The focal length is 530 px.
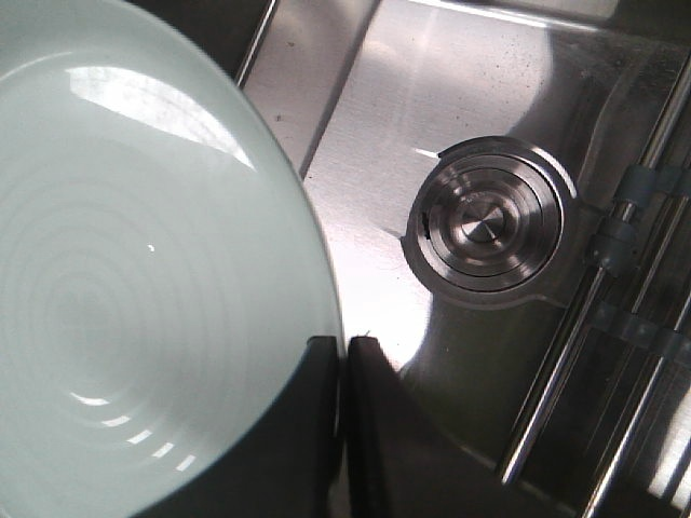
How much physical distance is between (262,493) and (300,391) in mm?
29

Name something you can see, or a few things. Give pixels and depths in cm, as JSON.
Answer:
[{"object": "round steel drain", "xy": [485, 223], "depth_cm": 42.5}]

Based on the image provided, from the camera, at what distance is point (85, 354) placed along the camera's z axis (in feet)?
0.51

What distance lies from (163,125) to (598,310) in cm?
29.0

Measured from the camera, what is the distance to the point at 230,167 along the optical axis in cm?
13.7

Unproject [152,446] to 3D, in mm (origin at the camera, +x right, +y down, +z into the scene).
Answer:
(-54, 58, 151)

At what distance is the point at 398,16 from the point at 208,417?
422 mm

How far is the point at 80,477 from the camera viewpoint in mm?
155

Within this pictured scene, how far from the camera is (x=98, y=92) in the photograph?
0.15 m

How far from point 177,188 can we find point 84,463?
3.34 inches

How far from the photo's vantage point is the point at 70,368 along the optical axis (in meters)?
0.16

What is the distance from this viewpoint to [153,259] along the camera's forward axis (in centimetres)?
14.7

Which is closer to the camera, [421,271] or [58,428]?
[58,428]

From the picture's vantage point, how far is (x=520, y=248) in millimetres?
411

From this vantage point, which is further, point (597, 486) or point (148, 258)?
point (597, 486)

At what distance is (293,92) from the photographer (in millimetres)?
509

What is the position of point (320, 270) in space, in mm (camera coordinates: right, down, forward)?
(-6, 7, 125)
